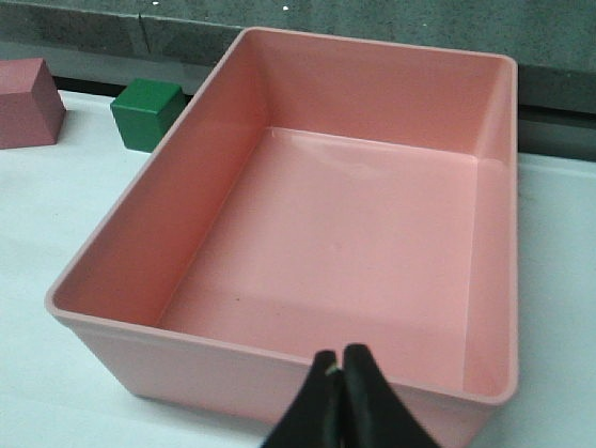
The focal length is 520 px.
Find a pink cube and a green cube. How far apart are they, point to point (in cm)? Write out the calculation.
Pink cube: pixel (32, 107), depth ~ 48.4 cm
Green cube: pixel (145, 109), depth ~ 47.6 cm
Offset in the image plane ~ 10.6 cm
Depth offset = 48.4 - 47.6 = 0.8 cm
Straight-line distance = sqrt(offset in the image plane**2 + depth offset**2) = sqrt(10.6**2 + 0.8**2) = 10.6 cm
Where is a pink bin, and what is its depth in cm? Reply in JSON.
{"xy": [324, 203], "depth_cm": 46.5}
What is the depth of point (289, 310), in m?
0.387
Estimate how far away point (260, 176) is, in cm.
48.8
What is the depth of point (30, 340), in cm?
36.9
